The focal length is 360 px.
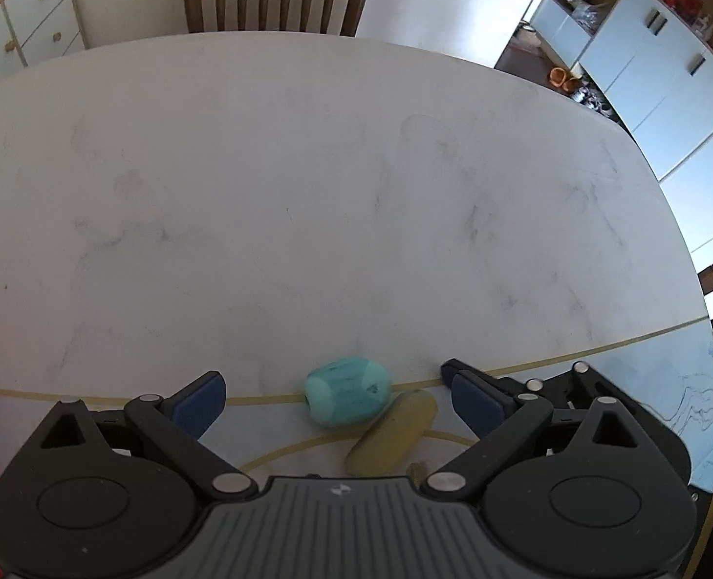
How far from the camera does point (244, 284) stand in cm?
18.0

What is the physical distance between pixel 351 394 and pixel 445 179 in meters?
0.16

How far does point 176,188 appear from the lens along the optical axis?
19.1cm

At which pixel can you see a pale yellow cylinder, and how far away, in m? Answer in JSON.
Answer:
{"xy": [393, 432], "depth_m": 0.151}

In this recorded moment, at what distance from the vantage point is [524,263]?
0.739 ft

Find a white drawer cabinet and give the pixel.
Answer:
(16, 18)

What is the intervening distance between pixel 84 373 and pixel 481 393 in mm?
181

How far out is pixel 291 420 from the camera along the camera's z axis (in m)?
0.16

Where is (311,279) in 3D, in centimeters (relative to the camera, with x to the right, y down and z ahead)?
(-2.3, -0.5, 18.9)

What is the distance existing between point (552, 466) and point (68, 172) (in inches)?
11.08

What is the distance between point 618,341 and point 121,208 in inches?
13.83

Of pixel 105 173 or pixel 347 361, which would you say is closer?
pixel 347 361

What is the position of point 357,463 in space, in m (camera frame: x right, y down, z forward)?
(0.001, 0.075, 0.146)

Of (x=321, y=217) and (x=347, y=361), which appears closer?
(x=347, y=361)

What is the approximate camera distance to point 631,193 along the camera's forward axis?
30.1cm

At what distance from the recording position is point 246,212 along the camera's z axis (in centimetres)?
19.5

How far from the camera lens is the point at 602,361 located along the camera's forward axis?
214 millimetres

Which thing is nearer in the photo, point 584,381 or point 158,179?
point 584,381

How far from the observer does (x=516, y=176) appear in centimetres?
25.6
